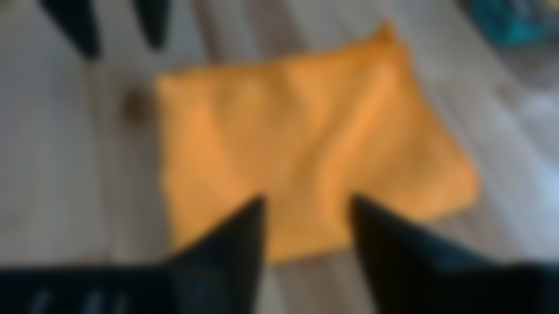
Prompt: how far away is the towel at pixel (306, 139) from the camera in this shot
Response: 212 millimeters

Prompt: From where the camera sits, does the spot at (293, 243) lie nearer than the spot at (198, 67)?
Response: Yes

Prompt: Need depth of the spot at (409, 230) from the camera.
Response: 75 millimeters

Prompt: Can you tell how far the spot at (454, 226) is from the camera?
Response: 195 millimeters

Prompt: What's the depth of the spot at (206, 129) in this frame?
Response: 212 millimeters

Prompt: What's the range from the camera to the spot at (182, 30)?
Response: 250 millimeters

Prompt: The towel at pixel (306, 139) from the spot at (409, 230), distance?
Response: 142 millimeters

